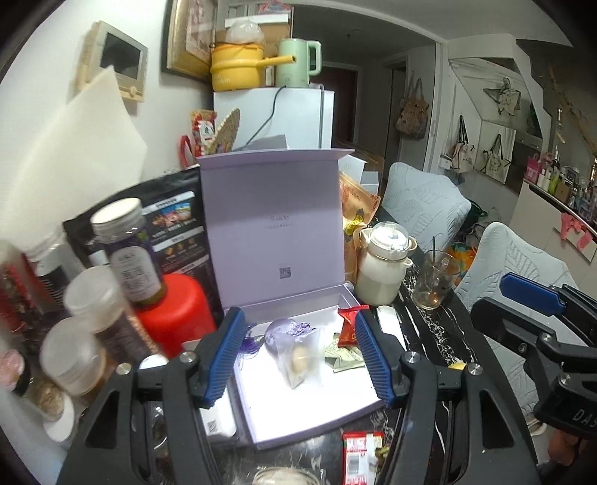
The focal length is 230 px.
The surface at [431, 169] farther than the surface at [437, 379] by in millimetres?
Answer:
1585 mm.
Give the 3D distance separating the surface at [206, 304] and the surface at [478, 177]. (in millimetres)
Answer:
2548 mm.
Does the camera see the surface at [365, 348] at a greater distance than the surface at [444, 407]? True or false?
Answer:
False.
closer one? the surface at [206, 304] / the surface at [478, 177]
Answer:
The surface at [206, 304].
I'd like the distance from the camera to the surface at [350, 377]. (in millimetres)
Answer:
315 mm.
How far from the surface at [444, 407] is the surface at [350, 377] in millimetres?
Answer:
179 mm.
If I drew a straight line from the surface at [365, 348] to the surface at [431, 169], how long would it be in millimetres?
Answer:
2062 mm.
